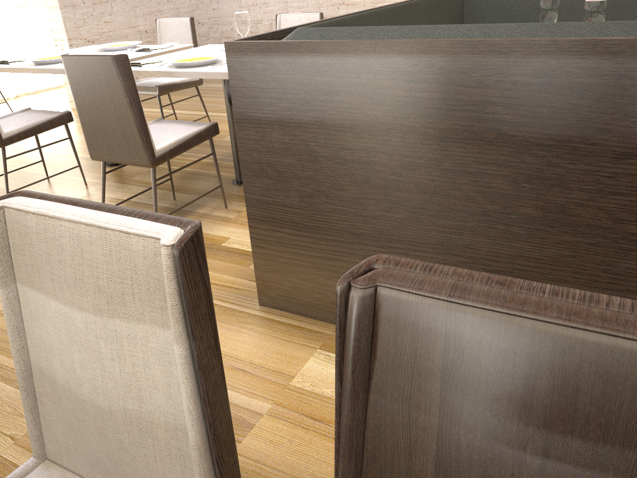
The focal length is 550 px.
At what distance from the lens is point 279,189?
1862mm

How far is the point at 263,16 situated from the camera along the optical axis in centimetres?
662

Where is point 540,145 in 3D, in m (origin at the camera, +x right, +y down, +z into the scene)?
(0.57, -0.18, 1.40)

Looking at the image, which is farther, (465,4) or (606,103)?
(465,4)

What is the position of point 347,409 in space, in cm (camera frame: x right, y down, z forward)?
(3, 19, 55)

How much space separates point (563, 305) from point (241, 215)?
8.44 feet

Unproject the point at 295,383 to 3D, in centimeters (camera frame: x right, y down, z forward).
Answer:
(-7, 52, 172)

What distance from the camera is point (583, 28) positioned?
139 centimetres

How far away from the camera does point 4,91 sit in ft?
21.6

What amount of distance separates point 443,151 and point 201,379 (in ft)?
3.49

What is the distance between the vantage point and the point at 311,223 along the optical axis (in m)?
1.85

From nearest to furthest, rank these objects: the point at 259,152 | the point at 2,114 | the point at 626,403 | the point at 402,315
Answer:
the point at 626,403, the point at 402,315, the point at 259,152, the point at 2,114

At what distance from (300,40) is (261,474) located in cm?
127

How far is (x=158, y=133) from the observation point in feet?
9.07

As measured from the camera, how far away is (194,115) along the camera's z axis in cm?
520

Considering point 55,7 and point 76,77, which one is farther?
point 55,7

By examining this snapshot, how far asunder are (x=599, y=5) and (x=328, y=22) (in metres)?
1.05

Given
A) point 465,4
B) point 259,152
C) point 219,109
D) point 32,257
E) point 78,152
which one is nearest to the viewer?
point 32,257

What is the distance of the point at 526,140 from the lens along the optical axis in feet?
4.63

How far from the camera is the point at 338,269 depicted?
188 cm

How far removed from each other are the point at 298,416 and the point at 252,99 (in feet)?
3.22

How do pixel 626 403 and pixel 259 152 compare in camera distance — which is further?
pixel 259 152

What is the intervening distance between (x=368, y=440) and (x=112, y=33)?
20.9ft
